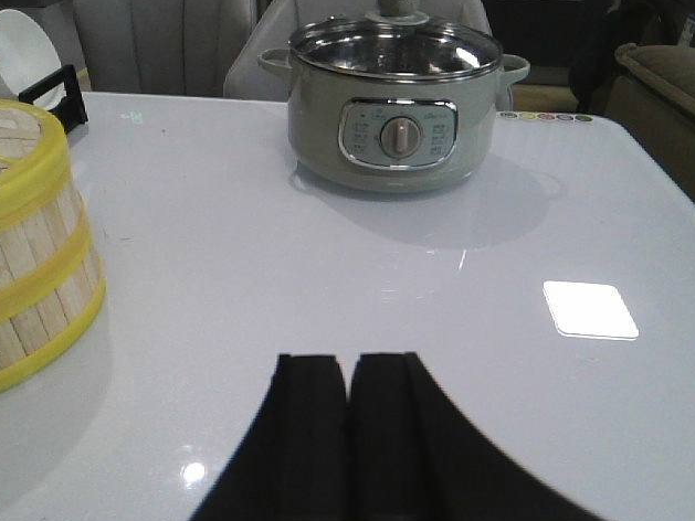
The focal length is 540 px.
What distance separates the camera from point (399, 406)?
3.95 inches

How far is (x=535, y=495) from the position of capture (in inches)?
2.87

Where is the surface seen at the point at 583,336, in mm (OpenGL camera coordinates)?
(190, -61, -443)

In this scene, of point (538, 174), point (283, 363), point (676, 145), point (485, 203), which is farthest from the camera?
point (676, 145)

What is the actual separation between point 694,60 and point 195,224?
1.336 m

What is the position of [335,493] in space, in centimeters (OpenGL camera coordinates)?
(-0.2, -3.3, -7.9)

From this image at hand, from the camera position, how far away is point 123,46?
1.411m

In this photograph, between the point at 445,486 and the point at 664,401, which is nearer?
the point at 445,486

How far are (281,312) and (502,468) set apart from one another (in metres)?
0.376

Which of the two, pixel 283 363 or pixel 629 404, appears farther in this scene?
pixel 629 404

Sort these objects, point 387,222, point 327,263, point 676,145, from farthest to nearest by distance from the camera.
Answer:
point 676,145 > point 387,222 > point 327,263

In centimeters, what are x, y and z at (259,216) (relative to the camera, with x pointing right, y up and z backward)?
(-9.3, 4.6, -57.3)

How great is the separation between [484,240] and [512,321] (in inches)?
4.90

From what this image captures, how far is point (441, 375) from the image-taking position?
1.303 ft

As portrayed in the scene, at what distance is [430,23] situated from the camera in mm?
600

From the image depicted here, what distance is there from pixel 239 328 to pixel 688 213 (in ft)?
1.668

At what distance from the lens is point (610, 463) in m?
0.352

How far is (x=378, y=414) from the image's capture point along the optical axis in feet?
0.324

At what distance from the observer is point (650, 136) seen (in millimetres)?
1400

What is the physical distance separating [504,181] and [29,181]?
1.651 ft

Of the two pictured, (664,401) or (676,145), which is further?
(676,145)

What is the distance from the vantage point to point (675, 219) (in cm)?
60.1

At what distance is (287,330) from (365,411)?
13.21 inches
